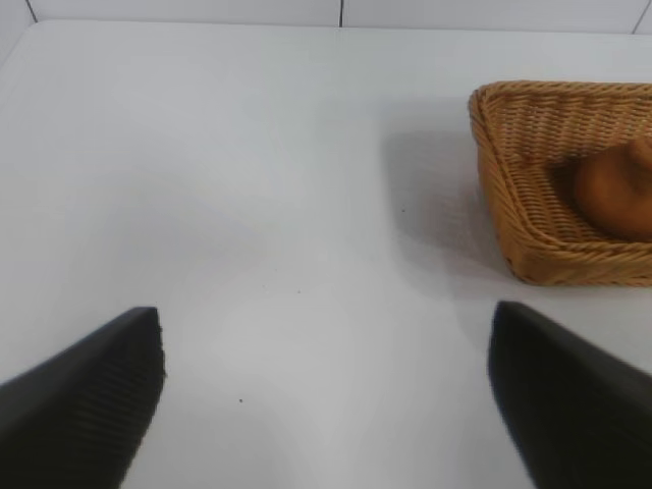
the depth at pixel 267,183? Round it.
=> Approximately 0.50 m.
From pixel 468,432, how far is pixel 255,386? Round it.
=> Looks like 0.15 m.
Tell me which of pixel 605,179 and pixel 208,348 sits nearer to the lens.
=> Pixel 208,348, I think.
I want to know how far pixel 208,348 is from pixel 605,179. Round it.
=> Close to 0.36 m.
